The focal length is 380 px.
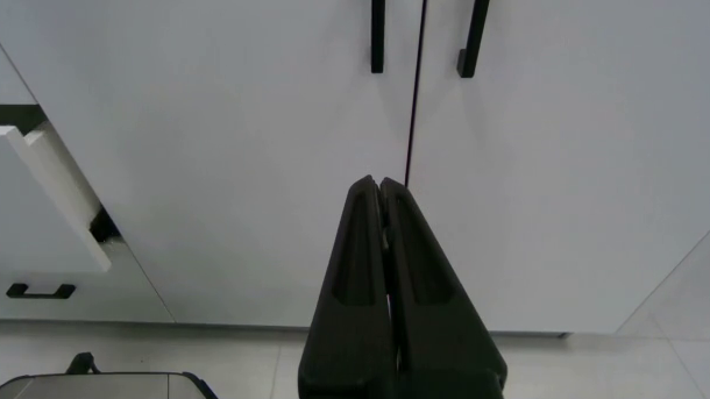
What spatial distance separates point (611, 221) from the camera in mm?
442

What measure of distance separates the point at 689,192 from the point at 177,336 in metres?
0.814

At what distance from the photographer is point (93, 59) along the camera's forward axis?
1.119ft

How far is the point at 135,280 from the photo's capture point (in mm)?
572

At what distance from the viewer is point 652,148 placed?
14.72 inches

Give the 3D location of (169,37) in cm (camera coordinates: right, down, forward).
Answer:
(-15.7, -13.7, 32.3)

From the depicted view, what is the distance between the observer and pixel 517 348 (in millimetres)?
685

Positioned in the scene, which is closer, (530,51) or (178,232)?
(530,51)

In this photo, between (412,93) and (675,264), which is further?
(675,264)

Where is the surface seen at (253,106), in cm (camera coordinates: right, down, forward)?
(-9.6, -8.8, 36.2)

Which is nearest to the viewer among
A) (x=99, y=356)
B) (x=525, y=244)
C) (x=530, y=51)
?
(x=530, y=51)

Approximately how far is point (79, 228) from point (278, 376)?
395mm

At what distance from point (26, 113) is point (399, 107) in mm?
378

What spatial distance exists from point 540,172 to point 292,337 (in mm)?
529

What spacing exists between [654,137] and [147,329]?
0.846 m

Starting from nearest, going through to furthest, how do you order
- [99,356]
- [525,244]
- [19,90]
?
[19,90] < [525,244] < [99,356]

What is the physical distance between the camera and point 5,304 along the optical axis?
0.646 meters

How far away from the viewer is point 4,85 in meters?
0.366

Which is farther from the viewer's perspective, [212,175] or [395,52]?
[212,175]

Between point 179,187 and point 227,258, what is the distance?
127mm

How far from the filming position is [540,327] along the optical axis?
0.603m

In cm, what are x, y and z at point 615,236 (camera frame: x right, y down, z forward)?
(31.5, 4.5, 46.1)

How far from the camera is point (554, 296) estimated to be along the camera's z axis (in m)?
0.545
